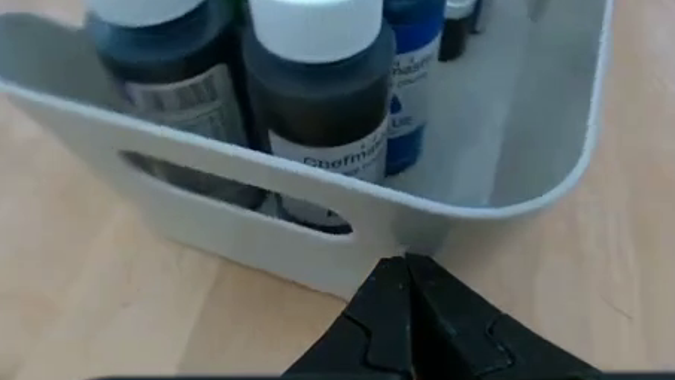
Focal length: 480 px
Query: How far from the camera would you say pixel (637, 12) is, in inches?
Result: Seen from the camera, pixel (637, 12) lies at a depth of 9.4 inches.
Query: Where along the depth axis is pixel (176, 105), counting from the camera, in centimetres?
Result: From the viewpoint of this photo, pixel (176, 105) is 12.5 centimetres away.
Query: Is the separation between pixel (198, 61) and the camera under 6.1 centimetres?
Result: no
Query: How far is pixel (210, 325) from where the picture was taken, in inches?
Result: From where the picture was taken, pixel (210, 325) is about 6.2 inches away.
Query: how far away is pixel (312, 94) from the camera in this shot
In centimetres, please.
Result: The camera is separated from pixel (312, 94) by 10.7 centimetres.
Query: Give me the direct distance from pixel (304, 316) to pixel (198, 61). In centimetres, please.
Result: distance from pixel (304, 316) to pixel (198, 61) is roughly 8.6 centimetres
